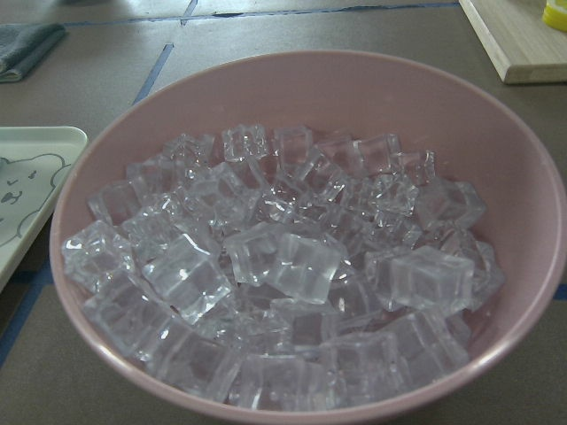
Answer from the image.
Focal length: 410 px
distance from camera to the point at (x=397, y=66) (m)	0.225
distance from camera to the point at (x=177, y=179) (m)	0.218
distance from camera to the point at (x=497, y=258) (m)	0.181
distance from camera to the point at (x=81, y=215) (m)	0.176
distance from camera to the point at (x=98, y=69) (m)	0.454
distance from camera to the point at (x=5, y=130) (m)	0.367
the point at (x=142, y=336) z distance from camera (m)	0.139
